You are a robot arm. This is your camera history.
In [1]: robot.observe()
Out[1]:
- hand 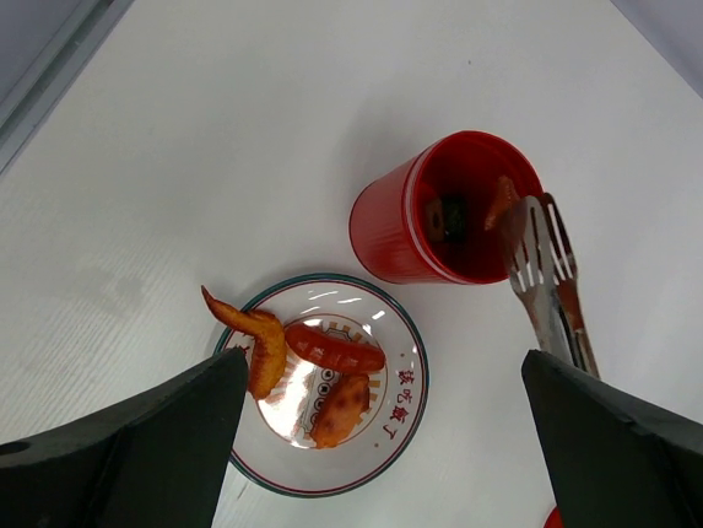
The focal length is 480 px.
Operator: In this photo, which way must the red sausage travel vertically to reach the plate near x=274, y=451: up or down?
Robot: down
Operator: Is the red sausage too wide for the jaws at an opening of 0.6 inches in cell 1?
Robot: yep
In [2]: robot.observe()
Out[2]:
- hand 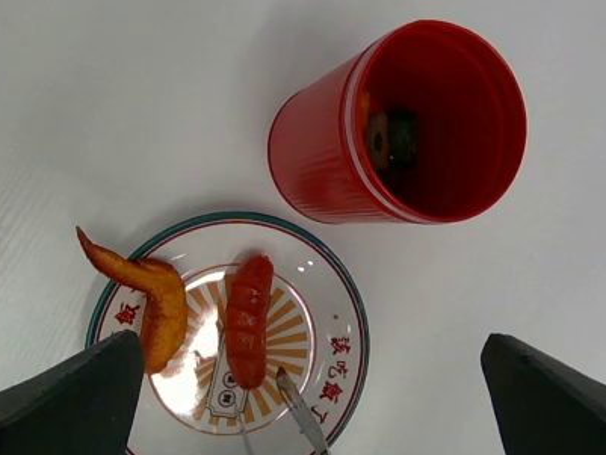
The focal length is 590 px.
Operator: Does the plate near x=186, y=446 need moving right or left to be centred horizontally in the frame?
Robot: right
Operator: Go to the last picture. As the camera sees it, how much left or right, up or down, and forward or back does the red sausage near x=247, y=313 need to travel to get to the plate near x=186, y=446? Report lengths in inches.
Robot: left 1.7 inches, then down 3.7 inches, then forward 0.3 inches
